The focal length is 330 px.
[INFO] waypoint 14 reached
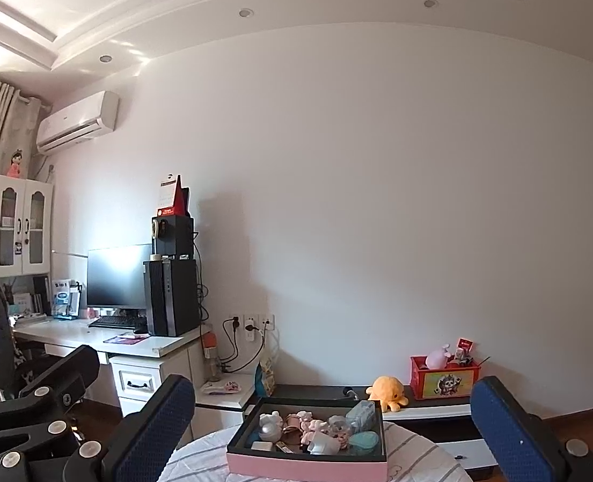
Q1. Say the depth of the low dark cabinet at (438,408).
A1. 1.23 m

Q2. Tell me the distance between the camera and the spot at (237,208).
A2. 1.80 m

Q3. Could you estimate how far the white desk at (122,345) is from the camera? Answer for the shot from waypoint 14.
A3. 1.31 m

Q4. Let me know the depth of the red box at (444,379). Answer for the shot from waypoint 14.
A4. 1.34 m

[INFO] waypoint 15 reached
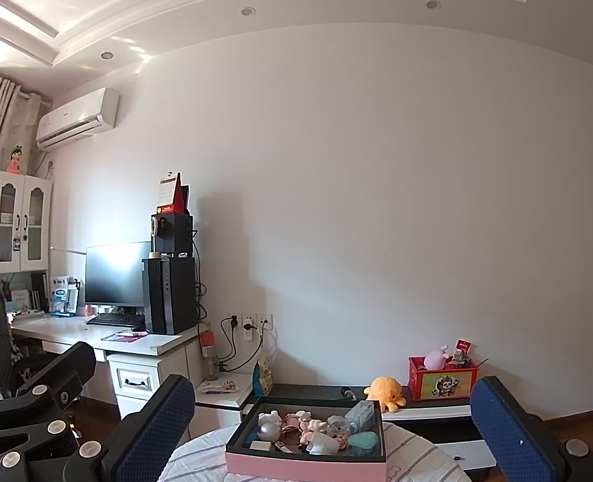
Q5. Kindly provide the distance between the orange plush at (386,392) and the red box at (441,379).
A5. 0.29 m

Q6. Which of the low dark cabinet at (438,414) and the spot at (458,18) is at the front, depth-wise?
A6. the low dark cabinet at (438,414)

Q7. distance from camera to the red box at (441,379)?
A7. 1.35 m

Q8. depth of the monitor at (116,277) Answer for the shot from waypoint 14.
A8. 1.73 m

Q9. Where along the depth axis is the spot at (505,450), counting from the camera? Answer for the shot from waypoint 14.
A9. 0.07 m

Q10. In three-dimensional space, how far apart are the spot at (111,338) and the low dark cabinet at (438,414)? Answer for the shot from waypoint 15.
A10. 1.56 m

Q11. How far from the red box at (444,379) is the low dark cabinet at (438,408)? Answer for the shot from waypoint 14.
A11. 0.16 m

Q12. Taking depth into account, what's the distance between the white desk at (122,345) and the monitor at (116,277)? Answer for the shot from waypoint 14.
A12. 0.55 m

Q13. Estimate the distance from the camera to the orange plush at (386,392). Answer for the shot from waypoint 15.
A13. 1.31 m

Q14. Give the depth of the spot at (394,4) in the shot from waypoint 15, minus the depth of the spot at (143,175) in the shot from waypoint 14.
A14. -0.42 m

